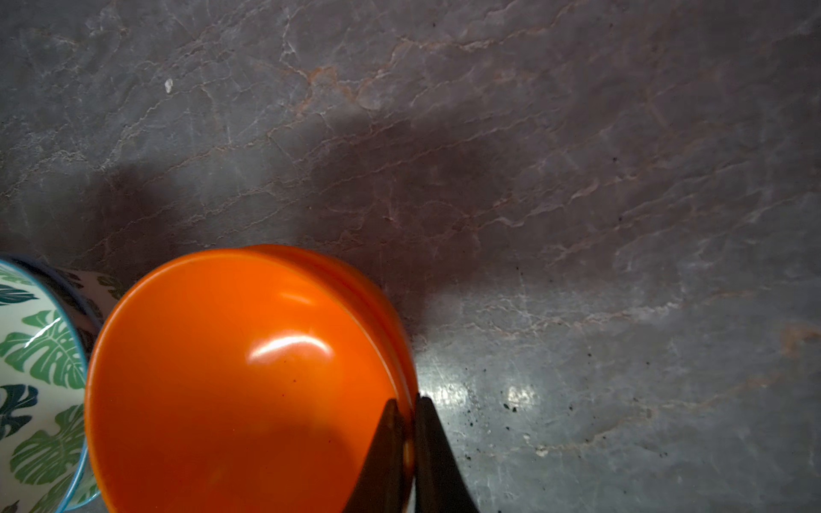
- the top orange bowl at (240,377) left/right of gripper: Left
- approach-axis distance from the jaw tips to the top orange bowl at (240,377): 2.4cm
